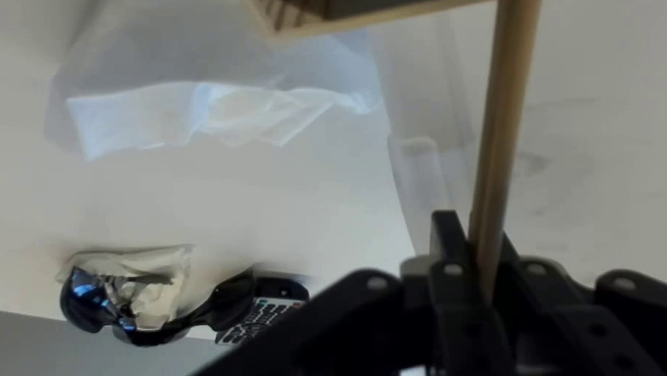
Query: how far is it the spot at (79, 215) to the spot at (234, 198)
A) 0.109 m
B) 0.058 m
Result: A
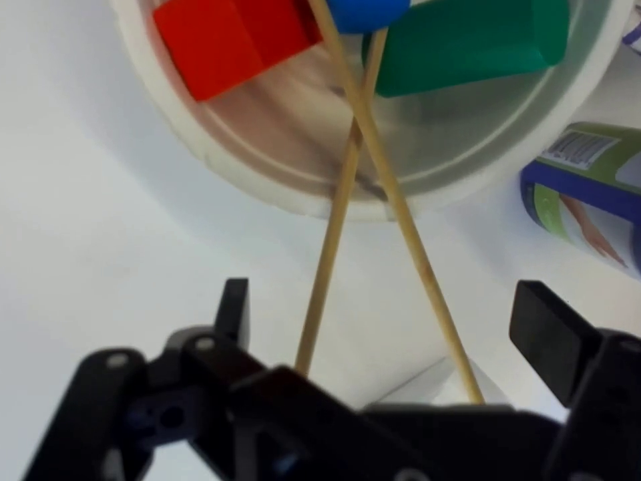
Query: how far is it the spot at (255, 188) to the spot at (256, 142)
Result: 0.019 m
